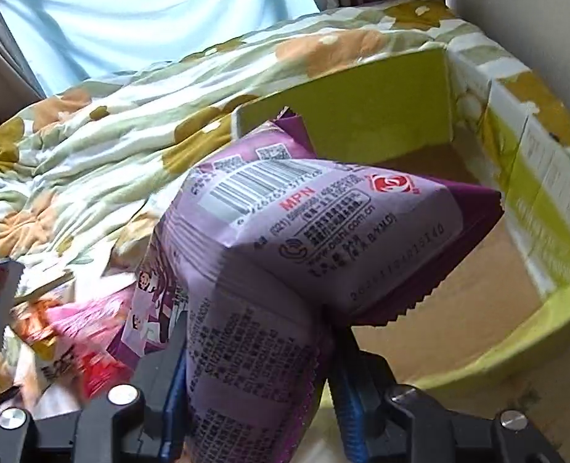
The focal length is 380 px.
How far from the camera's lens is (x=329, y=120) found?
1.352 feet

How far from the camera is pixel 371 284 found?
0.082 metres

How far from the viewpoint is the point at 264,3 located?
1.380m

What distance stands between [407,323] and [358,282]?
0.273 meters

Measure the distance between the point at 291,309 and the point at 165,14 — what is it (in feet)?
5.369

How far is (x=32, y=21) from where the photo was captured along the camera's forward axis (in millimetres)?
1180

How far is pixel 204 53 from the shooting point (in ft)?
4.035

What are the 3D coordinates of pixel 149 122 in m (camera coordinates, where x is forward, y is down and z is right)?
(0.992, -0.310, -0.381)

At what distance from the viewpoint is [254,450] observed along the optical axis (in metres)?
0.081

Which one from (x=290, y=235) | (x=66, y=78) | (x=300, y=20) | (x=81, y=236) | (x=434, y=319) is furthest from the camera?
(x=66, y=78)

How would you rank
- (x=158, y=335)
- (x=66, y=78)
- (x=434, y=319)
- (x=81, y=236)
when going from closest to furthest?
(x=158, y=335) < (x=434, y=319) < (x=81, y=236) < (x=66, y=78)

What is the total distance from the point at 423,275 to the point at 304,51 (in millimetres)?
1004

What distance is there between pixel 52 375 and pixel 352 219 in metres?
0.423

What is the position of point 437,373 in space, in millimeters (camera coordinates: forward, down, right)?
(286, 120, 131)

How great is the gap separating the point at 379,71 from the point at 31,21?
1613 mm

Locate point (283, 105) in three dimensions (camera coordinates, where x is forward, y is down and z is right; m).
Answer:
(0.392, -0.136, -0.001)

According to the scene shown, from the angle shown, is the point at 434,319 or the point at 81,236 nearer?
the point at 434,319

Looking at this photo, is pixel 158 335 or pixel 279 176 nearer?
pixel 279 176

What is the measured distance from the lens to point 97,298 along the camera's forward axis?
385 mm

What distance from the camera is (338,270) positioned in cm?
8.0

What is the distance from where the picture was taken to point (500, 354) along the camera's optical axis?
0.571 ft

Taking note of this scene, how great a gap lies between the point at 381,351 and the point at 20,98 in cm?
167.9

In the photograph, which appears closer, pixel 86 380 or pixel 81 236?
pixel 86 380
